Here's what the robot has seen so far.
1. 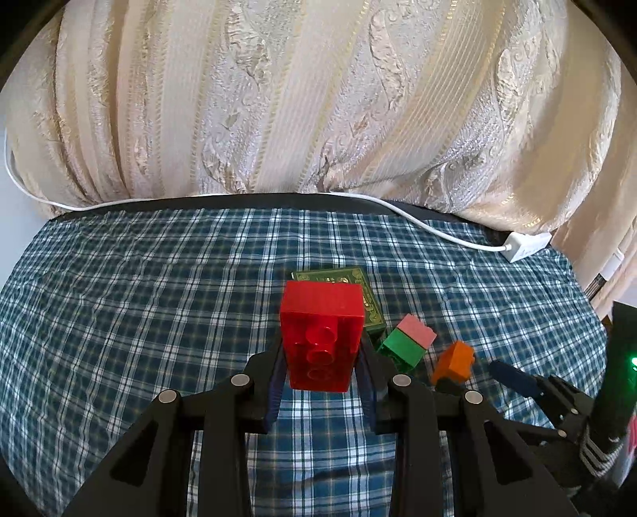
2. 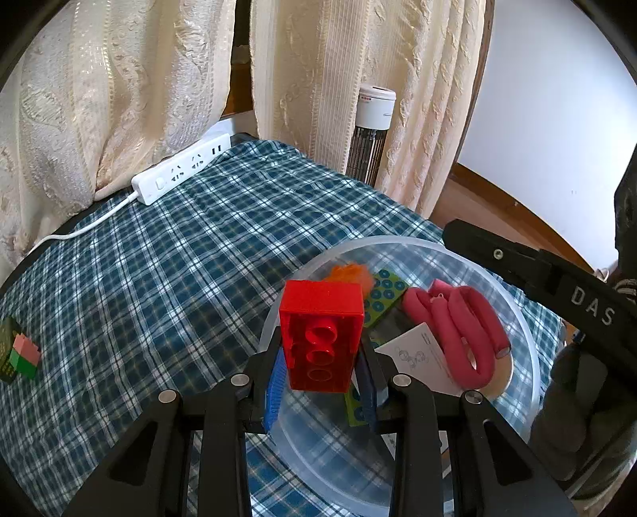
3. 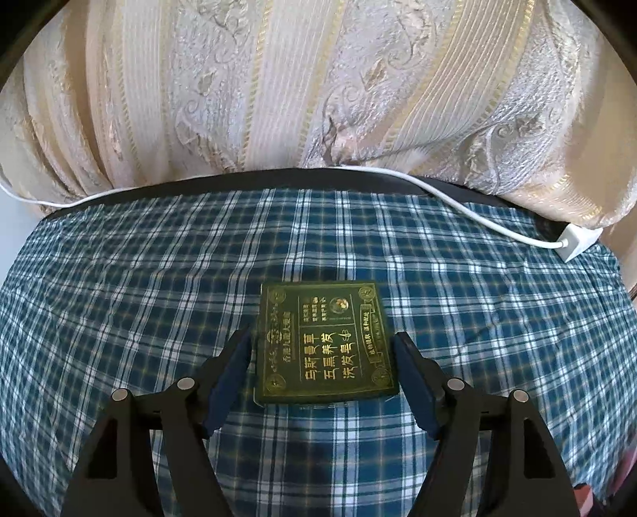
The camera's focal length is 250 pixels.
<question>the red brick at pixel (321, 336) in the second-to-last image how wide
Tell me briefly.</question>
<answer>Just about 3.2 cm.</answer>
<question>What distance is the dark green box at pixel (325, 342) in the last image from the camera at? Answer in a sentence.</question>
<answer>It's about 11.3 cm away.</answer>
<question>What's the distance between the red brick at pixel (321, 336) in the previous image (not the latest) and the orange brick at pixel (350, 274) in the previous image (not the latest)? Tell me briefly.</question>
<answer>Around 9.4 cm, point to point.</answer>
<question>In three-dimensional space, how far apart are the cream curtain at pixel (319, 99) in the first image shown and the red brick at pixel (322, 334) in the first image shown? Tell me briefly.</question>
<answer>About 28.8 cm, straight-line.</answer>
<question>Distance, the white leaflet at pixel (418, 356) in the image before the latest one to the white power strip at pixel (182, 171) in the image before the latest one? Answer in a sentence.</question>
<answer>It's about 38.6 cm.</answer>
